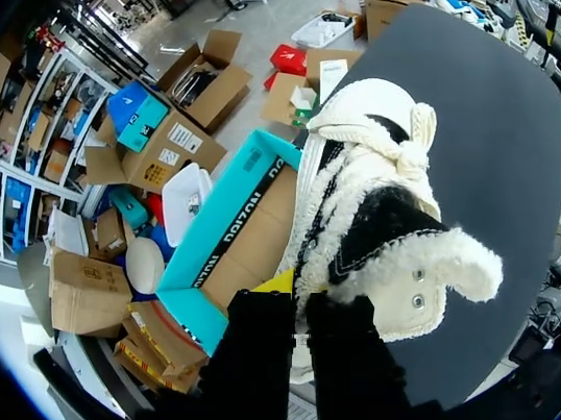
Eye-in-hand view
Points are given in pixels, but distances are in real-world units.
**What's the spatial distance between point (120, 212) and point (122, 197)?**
Approximately 125 mm.

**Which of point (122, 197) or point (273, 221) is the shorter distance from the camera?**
It's point (273, 221).

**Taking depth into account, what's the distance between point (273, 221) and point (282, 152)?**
Best guess: 142 mm.

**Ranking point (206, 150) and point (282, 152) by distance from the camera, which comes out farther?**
Point (206, 150), I'd say.

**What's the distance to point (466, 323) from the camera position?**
The depth is 270 mm.

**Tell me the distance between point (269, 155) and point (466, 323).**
roughly 510 mm

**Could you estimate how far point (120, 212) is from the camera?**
About 1277 mm.

